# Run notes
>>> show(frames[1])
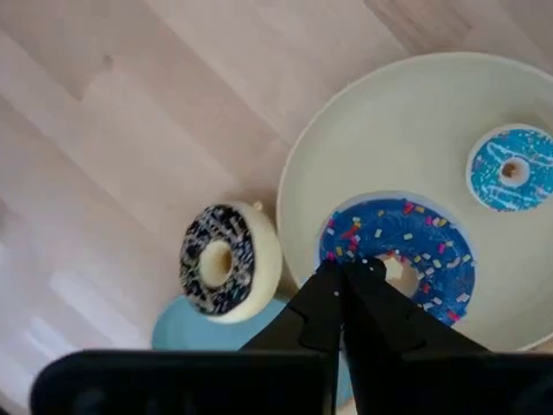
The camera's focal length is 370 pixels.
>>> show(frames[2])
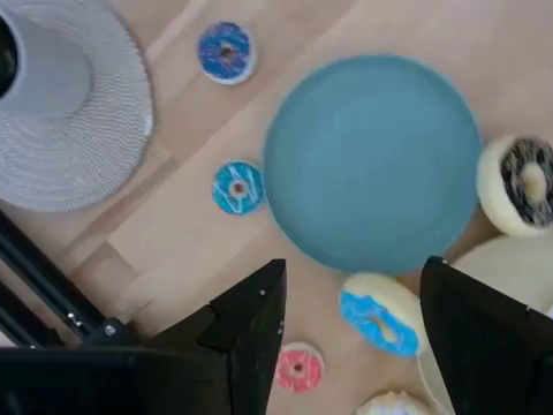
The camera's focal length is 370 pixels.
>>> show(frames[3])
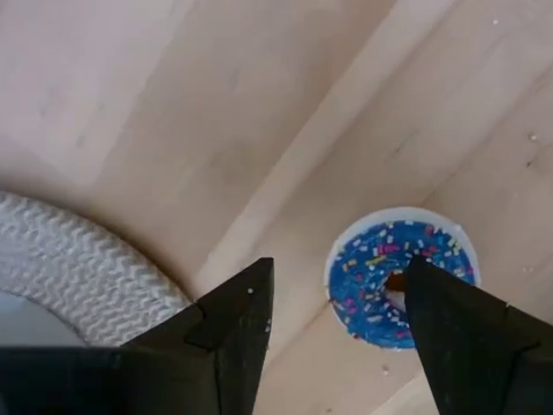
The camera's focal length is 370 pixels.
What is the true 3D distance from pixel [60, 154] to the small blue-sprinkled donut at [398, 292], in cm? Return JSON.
{"estimate_cm": 12.1}
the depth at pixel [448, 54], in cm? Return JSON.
{"estimate_cm": 10.2}
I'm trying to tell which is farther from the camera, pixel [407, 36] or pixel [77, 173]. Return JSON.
{"estimate": "pixel [77, 173]"}
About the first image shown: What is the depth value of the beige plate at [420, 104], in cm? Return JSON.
{"estimate_cm": 21.0}
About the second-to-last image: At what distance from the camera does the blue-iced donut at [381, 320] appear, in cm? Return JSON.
{"estimate_cm": 29.6}
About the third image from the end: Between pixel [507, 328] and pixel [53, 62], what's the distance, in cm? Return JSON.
{"estimate_cm": 37.4}
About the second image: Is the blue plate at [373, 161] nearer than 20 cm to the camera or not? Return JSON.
{"estimate": false}
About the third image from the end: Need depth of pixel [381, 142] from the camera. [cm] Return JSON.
{"estimate_cm": 22.6}
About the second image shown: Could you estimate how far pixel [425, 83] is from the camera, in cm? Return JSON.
{"estimate_cm": 30.1}
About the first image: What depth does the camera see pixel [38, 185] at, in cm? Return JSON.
{"estimate_cm": 34.4}
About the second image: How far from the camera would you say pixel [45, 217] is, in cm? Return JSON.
{"estimate_cm": 37.2}
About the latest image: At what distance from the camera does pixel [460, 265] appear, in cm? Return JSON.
{"estimate_cm": 10.7}
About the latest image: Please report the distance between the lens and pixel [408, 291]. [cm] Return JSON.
{"estimate_cm": 10.2}
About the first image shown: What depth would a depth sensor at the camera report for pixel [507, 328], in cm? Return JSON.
{"estimate_cm": 22.9}
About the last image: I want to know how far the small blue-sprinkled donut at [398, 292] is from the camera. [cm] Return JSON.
{"estimate_cm": 11.3}
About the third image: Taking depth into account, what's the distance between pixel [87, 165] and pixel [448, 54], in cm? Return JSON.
{"estimate_cm": 12.0}
